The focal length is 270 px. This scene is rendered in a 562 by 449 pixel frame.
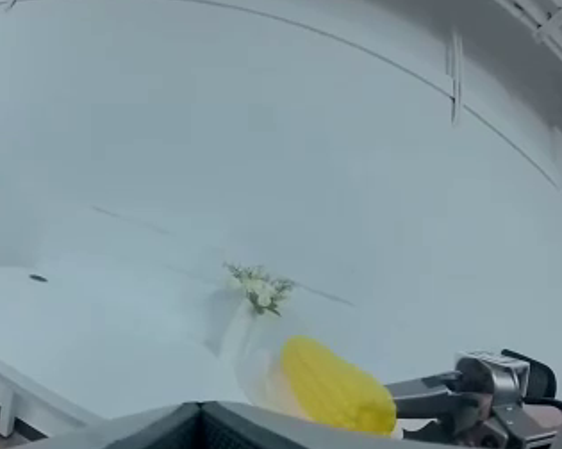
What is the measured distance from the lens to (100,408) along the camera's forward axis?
26.5 centimetres

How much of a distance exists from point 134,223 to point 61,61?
0.96 meters

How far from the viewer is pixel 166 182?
949mm

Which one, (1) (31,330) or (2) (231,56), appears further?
(2) (231,56)

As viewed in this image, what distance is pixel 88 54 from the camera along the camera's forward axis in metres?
0.99

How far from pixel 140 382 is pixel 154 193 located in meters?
0.71

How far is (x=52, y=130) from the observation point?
88.8cm

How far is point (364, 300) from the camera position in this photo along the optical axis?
103.2 centimetres

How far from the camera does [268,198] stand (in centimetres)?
101.8

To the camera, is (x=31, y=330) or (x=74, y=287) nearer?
(x=31, y=330)

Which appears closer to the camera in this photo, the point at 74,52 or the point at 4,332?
the point at 4,332

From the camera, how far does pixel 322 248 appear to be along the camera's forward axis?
102.8 centimetres

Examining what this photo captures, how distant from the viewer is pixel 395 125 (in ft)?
3.97

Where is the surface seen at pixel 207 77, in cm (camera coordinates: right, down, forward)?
(-27.2, -63.0, 107.0)

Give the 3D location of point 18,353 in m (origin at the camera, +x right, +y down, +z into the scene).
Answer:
(-0.416, 0.203, 0.266)

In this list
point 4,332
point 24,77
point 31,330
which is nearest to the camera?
point 4,332

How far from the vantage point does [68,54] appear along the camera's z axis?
38.27 inches

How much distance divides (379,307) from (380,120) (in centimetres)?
77.4

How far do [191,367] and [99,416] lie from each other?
357mm

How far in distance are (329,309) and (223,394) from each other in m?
0.57

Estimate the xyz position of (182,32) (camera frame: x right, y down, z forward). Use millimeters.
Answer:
(-386, -911, 1098)

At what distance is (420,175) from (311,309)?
2.427ft

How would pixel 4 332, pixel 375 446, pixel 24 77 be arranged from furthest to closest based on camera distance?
pixel 24 77
pixel 4 332
pixel 375 446
